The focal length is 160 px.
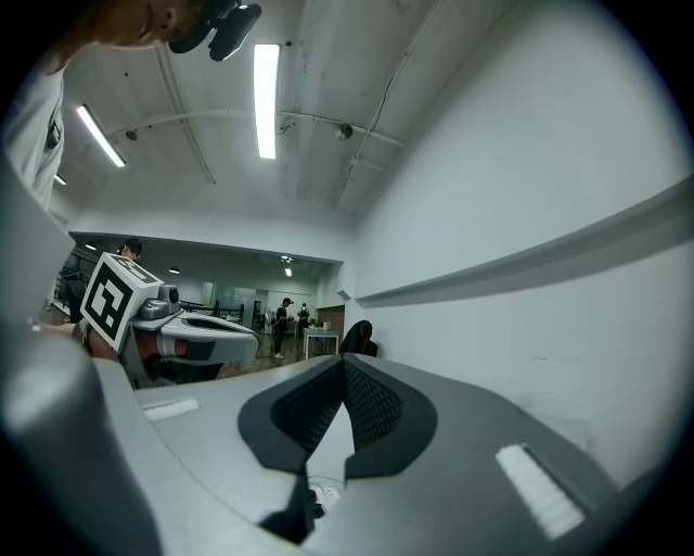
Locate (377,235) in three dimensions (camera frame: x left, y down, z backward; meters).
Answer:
(-0.408, -0.524, -2.084)

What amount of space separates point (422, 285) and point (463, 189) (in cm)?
81.8

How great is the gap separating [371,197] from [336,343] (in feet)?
11.235

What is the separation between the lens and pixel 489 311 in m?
0.780

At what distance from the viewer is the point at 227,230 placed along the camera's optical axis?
2.461 m

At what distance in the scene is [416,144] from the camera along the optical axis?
1.339 metres

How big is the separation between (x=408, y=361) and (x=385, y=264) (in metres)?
1.053

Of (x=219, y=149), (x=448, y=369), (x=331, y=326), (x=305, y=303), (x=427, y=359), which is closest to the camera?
(x=448, y=369)

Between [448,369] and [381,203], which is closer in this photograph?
[448,369]

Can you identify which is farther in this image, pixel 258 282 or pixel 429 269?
pixel 258 282

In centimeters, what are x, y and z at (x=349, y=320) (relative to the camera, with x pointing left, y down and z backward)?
(-5.1, 81.8, -283.2)

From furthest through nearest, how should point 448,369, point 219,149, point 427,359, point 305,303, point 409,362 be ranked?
point 305,303, point 219,149, point 409,362, point 427,359, point 448,369

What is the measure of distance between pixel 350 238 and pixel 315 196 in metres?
1.081

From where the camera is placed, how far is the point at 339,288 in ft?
9.517

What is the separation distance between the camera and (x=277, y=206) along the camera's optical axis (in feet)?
9.220

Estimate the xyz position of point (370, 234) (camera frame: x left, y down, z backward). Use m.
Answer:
(-0.347, -0.606, -2.353)

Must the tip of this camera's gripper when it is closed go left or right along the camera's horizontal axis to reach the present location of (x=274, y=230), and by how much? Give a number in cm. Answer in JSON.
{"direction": "left", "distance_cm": 127.5}

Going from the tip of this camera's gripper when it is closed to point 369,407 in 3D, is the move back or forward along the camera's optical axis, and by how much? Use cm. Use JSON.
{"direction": "back", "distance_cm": 3.8}

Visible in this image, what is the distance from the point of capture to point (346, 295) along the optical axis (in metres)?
2.872

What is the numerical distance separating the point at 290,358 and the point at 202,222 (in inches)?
144.33

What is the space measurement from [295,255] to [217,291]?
4.284m

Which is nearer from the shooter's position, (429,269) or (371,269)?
(429,269)

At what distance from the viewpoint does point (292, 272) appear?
17.913 ft

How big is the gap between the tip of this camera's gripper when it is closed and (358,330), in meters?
1.770

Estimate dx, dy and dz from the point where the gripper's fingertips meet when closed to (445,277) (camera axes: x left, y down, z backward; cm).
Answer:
(-69.8, -3.5, -93.7)

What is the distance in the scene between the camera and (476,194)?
767mm

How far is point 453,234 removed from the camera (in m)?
0.942
